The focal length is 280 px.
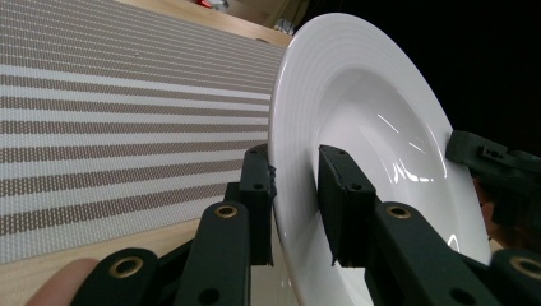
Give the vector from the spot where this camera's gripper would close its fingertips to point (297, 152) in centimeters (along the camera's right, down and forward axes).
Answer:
(0.0, -0.8, -1.6)

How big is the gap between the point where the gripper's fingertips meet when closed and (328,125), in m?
0.059

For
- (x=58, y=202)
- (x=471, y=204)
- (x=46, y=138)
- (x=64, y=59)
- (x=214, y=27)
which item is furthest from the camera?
(x=214, y=27)

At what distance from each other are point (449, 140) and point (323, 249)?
17.9cm

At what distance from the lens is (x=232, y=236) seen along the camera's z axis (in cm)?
6.1

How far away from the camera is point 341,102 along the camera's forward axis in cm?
16.8

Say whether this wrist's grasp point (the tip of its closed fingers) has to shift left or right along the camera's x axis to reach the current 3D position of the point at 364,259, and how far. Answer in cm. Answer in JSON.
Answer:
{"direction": "right", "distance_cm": 1.7}

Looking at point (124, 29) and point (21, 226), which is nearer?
point (21, 226)

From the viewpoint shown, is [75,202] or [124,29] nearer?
[75,202]

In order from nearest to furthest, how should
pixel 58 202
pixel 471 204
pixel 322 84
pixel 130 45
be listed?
pixel 322 84 < pixel 58 202 < pixel 471 204 < pixel 130 45

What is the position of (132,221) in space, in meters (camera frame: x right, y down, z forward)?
(-0.087, 0.043, 0.172)

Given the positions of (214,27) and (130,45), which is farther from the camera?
(214,27)

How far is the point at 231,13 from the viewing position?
1862 mm

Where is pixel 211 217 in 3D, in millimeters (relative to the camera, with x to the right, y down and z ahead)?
(-14, 15, 67)

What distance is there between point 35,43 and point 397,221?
0.294 m

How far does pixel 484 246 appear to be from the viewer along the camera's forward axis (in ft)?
0.644

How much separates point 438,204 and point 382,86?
9.8 centimetres

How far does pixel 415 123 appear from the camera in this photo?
0.202 m

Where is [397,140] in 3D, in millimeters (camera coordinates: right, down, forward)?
(93, -9, 203)

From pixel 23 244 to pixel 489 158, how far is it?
0.983 ft

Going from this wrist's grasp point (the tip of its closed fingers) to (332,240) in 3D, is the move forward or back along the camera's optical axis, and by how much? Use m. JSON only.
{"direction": "back", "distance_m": 0.030}

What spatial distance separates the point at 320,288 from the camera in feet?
0.278

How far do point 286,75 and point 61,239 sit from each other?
0.483 ft

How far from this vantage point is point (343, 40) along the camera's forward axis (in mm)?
155

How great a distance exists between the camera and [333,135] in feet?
0.548

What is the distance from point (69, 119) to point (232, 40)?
0.293 m

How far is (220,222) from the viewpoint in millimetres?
65
